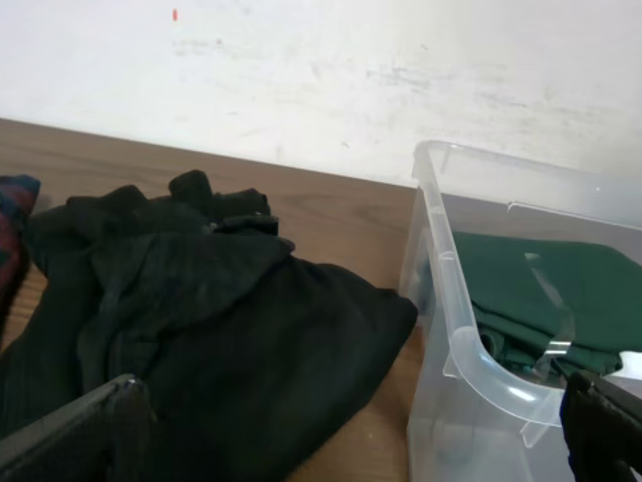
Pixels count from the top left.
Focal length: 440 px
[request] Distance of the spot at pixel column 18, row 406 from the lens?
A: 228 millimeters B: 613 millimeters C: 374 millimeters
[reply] A
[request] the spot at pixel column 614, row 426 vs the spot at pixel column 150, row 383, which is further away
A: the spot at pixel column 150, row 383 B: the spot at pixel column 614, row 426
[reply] A
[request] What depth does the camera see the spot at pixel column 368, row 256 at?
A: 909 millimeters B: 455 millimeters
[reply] B
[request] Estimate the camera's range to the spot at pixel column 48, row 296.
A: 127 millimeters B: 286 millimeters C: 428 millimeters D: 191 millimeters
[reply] B
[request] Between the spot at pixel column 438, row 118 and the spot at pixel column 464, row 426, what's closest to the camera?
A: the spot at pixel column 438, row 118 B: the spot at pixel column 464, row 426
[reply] B
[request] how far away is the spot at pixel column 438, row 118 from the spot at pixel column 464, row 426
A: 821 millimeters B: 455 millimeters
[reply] B
